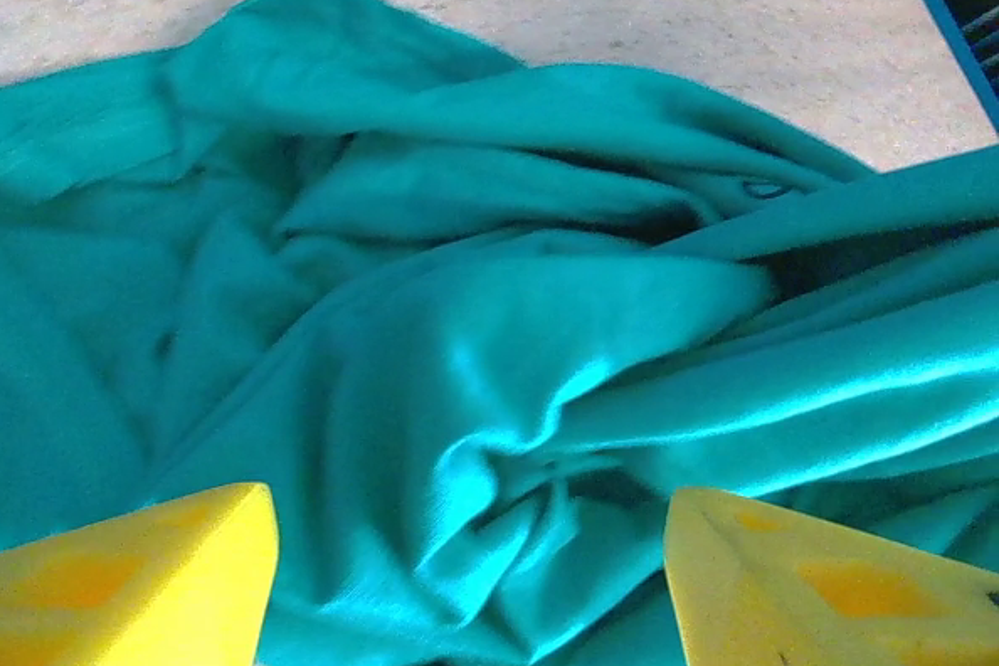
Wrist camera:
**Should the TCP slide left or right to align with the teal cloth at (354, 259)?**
left

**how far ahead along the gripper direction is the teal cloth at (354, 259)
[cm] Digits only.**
9.8

